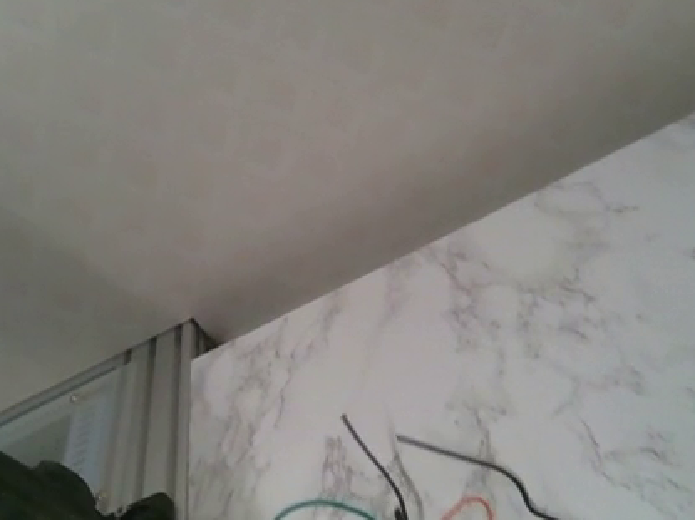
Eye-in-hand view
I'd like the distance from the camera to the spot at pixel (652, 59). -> 59.0 cm
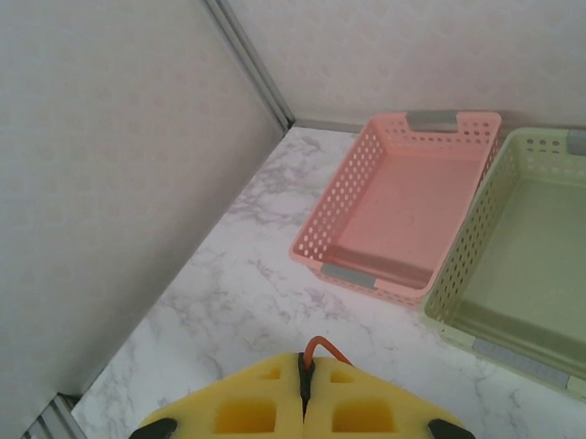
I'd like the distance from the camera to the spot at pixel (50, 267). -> 67.4 cm
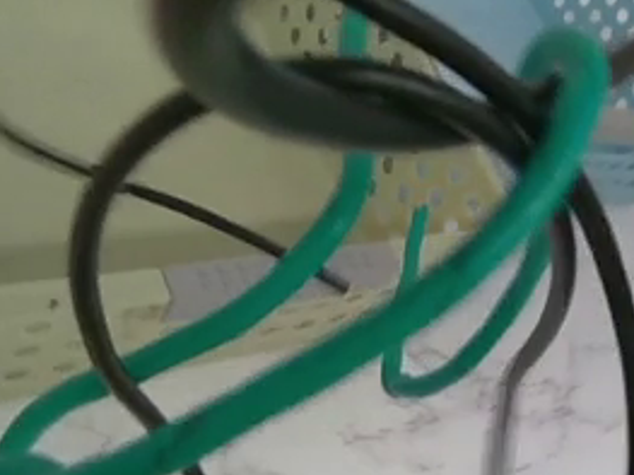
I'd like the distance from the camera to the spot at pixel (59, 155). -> 37.7 cm
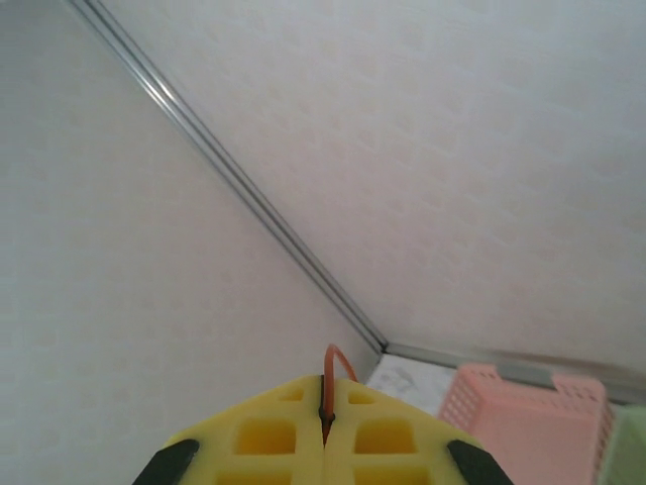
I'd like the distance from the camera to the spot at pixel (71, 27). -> 65.0 cm
